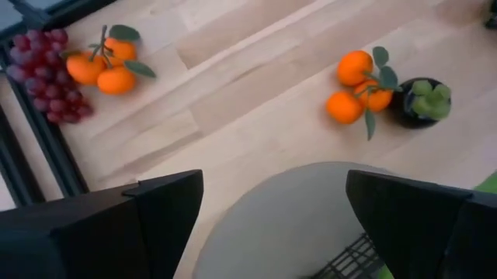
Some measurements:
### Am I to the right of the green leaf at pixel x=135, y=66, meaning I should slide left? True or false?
true

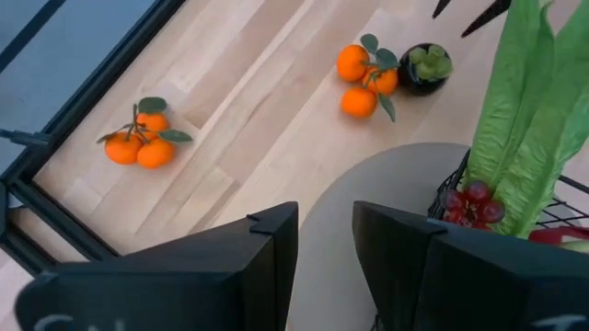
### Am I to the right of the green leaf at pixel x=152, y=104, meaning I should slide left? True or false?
true

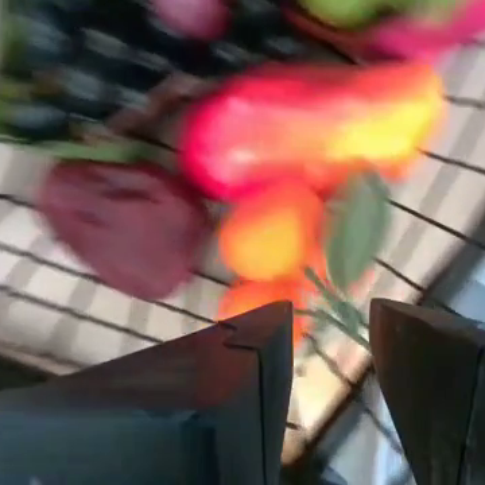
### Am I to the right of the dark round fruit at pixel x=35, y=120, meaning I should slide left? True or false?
true

